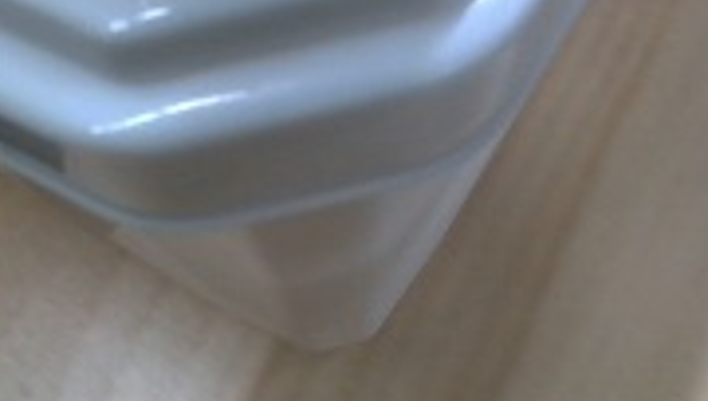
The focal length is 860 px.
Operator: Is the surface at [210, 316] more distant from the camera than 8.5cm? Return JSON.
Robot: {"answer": true}
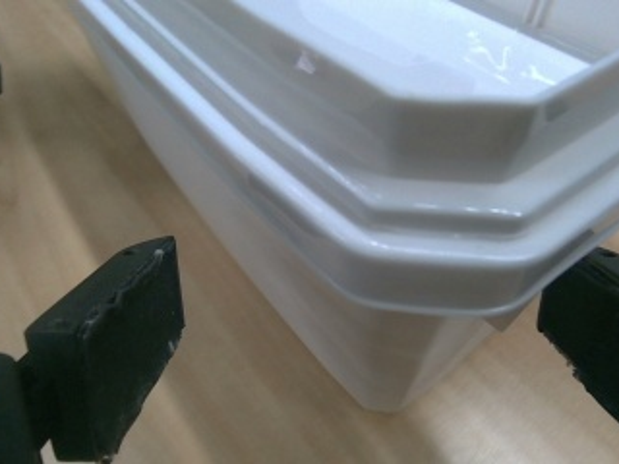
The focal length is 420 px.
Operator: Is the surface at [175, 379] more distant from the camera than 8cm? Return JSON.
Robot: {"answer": true}
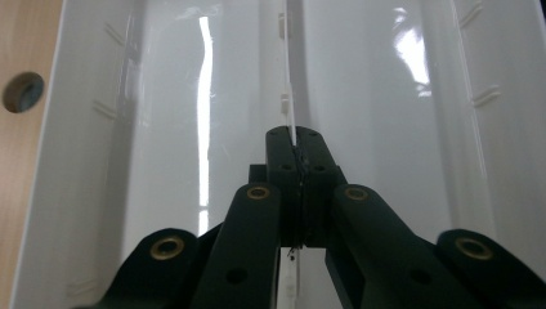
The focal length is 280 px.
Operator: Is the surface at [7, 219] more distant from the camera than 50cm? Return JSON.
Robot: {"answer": false}
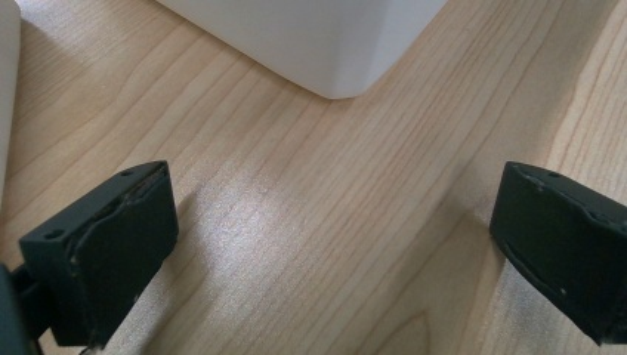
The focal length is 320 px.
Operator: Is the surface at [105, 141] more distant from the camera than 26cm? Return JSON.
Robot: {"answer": false}
